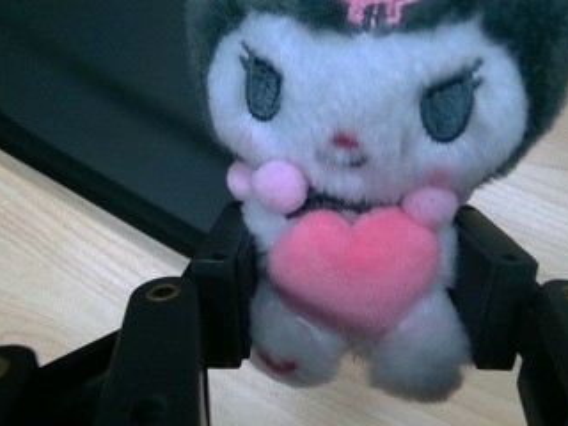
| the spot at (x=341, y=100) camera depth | 6.3 cm |
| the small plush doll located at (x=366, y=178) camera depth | 7.0 cm |
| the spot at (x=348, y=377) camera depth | 19.0 cm |
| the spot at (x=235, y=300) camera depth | 7.7 cm |
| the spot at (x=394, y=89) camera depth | 6.0 cm |
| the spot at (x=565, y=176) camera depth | 18.6 cm |
